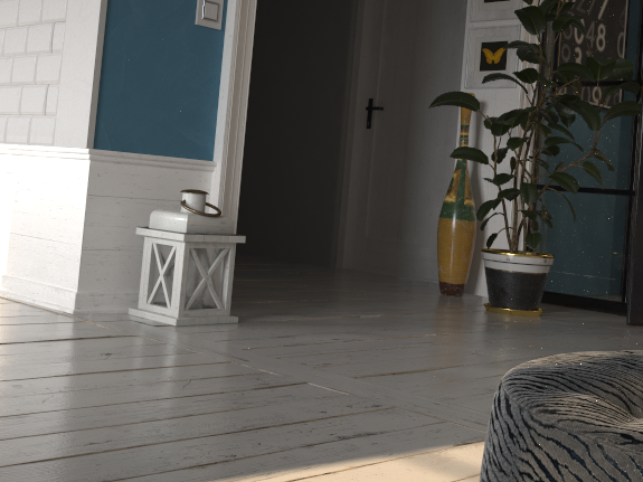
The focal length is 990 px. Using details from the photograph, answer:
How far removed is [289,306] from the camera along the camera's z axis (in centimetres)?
436

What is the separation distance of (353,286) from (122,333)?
2415 mm

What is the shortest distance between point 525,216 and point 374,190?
1.99 meters

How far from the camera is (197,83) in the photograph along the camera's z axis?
12.8 ft

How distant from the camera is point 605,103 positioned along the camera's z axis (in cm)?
521

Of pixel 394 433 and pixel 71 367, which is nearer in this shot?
pixel 394 433

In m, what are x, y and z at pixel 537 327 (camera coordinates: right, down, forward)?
(0.95, 0.38, 4.37)

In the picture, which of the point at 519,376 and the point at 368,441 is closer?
the point at 519,376

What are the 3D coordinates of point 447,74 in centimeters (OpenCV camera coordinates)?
(81, -107, 626)

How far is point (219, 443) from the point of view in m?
2.02

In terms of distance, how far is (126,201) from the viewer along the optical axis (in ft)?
12.3

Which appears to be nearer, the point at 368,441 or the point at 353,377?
the point at 368,441

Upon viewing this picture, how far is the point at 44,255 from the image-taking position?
3814mm

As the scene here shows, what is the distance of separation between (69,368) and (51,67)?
156 centimetres

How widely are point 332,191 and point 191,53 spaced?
3.00m

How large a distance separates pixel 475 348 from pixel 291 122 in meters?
3.83

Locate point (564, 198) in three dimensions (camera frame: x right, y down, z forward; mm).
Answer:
(1332, -232, 5384)

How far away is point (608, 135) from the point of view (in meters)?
5.19

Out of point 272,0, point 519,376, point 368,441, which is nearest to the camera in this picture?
point 519,376

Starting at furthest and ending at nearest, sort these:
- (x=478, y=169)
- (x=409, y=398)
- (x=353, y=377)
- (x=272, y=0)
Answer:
(x=272, y=0) > (x=478, y=169) > (x=353, y=377) > (x=409, y=398)

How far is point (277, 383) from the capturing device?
2658 mm

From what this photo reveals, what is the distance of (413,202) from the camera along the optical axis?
644 cm

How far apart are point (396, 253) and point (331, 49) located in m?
1.51
